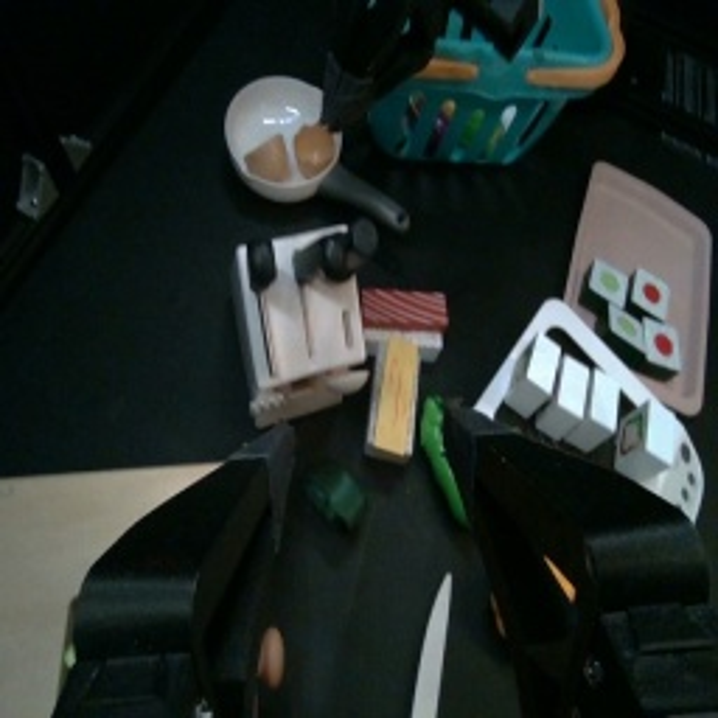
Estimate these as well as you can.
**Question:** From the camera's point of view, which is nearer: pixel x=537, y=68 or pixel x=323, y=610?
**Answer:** Comparing how far pixel x=537, y=68 and pixel x=323, y=610 are from the camera, the nearer is pixel x=323, y=610.

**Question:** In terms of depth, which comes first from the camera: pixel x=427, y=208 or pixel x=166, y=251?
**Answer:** Comparing how far pixel x=427, y=208 and pixel x=166, y=251 are from the camera, the nearer is pixel x=166, y=251.

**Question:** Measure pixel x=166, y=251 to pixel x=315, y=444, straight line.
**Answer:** The segment joining pixel x=166, y=251 and pixel x=315, y=444 has a length of 0.165 meters.

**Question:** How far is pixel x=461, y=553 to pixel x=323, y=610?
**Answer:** A straight line from pixel x=461, y=553 to pixel x=323, y=610 would be 0.098 meters long.

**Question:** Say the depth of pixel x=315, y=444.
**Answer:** Relative to the camera, pixel x=315, y=444 sits at a depth of 0.314 meters.

